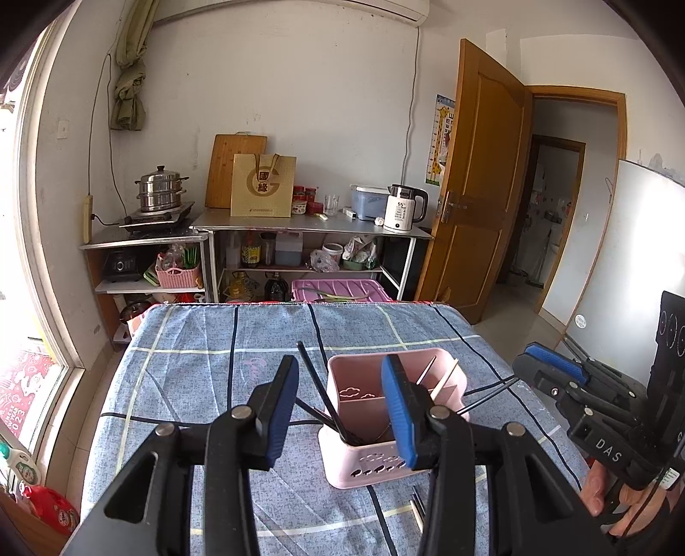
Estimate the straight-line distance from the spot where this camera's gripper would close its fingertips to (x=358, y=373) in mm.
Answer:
164

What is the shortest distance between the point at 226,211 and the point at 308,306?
991mm

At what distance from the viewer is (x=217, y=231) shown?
1.08 metres

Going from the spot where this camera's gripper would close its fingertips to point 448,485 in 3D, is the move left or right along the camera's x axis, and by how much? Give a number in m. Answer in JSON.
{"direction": "right", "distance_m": 0.029}

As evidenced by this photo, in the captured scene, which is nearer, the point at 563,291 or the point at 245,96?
the point at 245,96

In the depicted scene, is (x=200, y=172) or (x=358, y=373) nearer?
(x=358, y=373)

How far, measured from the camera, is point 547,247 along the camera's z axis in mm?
3008

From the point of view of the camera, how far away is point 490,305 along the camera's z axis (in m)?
2.33

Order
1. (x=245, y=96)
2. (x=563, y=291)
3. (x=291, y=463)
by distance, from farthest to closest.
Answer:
(x=563, y=291) → (x=245, y=96) → (x=291, y=463)

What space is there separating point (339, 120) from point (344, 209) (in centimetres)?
56.7

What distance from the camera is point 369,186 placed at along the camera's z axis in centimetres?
156.1

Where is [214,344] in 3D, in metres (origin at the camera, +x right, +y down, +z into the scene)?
(-0.227, 0.091, 0.439)

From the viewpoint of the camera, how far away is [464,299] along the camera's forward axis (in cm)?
173.5

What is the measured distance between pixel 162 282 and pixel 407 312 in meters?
1.09

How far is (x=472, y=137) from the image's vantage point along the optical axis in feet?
3.64

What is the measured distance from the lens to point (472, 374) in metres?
0.45

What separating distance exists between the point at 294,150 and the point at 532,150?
2854 millimetres

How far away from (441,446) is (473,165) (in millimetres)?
1551

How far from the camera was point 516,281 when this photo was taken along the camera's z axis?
9.761ft

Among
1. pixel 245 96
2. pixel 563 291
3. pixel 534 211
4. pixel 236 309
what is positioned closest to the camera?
pixel 236 309

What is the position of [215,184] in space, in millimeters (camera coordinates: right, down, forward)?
(-691, -619, 1271)

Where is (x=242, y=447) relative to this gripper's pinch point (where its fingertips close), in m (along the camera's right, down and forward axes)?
(-0.029, 0.012, -0.064)

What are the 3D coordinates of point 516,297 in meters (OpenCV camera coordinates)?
(2.170, 0.032, 2.680)

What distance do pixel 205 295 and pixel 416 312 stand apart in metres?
0.98

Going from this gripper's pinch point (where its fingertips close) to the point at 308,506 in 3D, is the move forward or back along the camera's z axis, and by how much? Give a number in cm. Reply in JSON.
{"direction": "forward", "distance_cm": 9.3}

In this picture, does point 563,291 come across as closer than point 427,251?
No

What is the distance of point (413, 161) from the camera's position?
155.0cm
